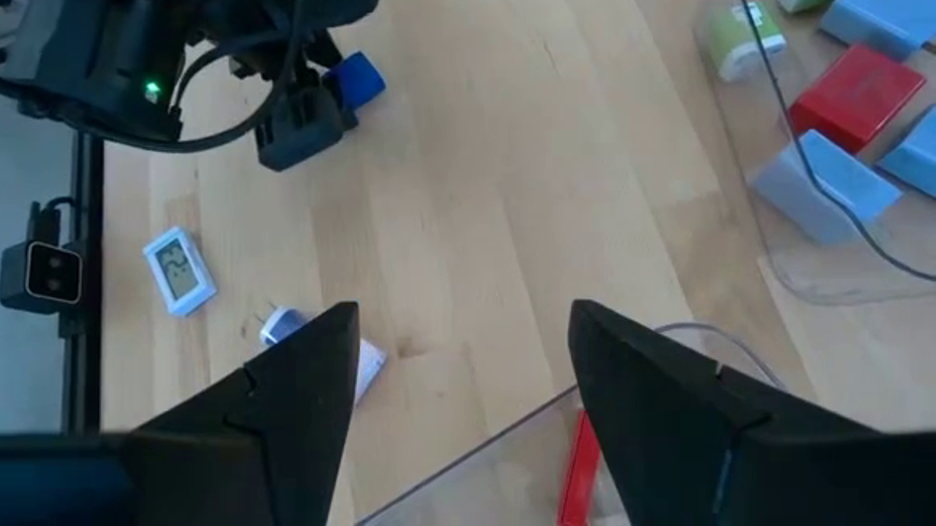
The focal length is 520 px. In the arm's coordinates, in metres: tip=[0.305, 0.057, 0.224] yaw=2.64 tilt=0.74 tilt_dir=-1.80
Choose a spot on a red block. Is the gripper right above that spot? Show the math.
Red block: at (866, 87)
Where the gripper would land: (528, 388)
Error right in the image: about 0.214 m
Error up in the image: about 0.171 m
Image right, in the arm's axes = (cos(yaw), sin(yaw)) = (cos(2.64), sin(2.64)) = (-0.877, 0.481)
Image up, in the arm's axes = (-sin(yaw), cos(yaw)) = (-0.481, -0.877)
Move = error right * image right + error up * image up = 0.214 * (-0.877, 0.481) + 0.171 * (-0.481, -0.877) = (-0.270, -0.047) m
Goal = tip + move = (0.305, 0.057) + (-0.270, -0.047) = (0.035, 0.010) m
Distance to move = sqrt((-0.270)^2 + (-0.047)^2) = 0.274 m
Lined up (within 0.02 m)? 0.274 >= 0.02, so no
